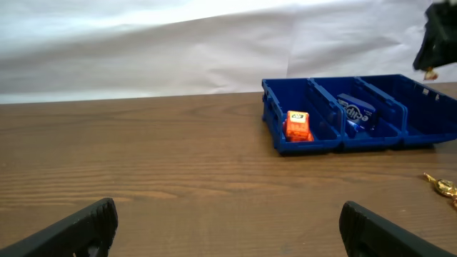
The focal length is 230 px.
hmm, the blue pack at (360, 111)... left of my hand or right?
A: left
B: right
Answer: B: right
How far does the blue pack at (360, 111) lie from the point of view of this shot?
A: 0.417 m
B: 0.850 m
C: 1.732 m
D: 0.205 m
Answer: A: 0.417 m
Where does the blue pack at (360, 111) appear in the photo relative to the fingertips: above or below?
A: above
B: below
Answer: A: above
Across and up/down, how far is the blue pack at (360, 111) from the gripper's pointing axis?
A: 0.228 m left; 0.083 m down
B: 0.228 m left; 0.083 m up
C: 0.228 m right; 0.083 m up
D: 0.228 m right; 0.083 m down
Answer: D: 0.228 m right; 0.083 m down
